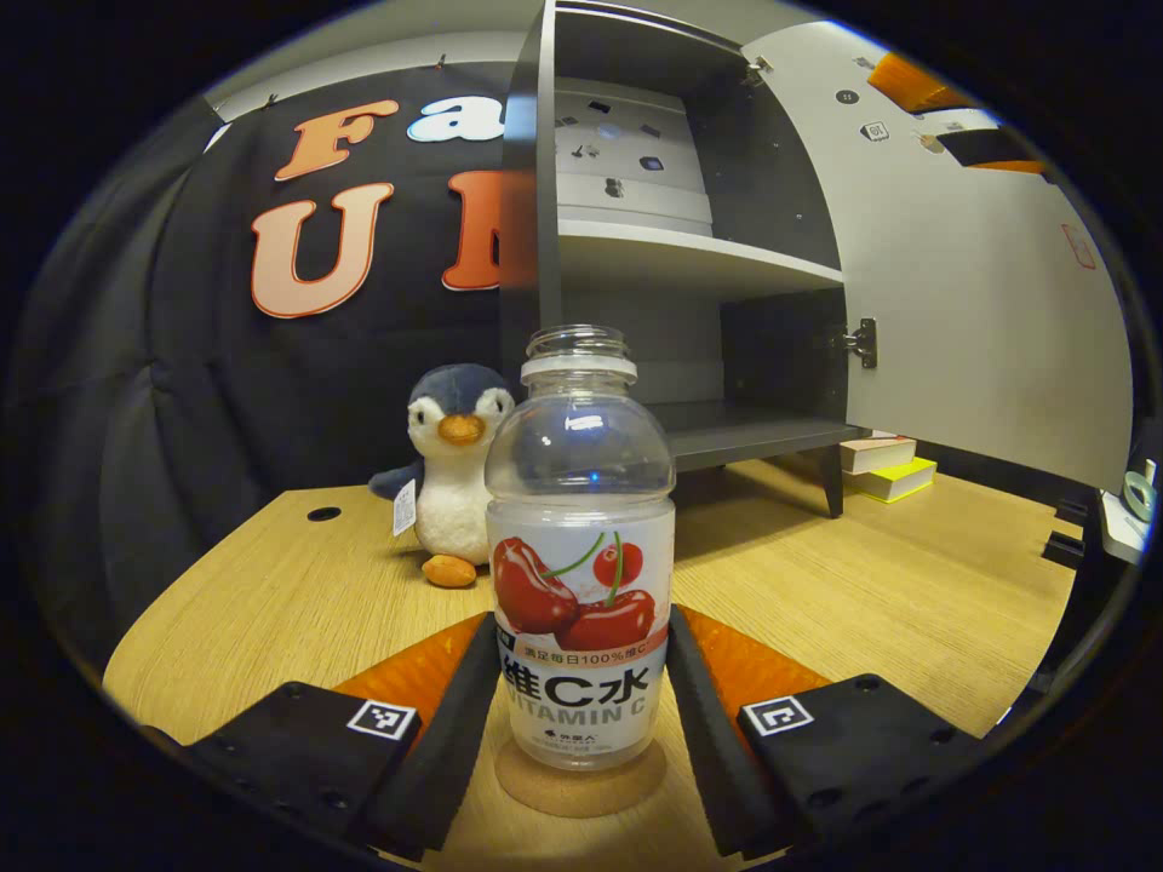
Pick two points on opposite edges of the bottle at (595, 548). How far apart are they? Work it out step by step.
Actual size ≈ 5.6 cm
Edge pixels: (491, 548), (672, 548)
Size in pixels = 672 - 491 = 181 px
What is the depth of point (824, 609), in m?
0.25
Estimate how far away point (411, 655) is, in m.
0.10
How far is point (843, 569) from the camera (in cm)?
29.7
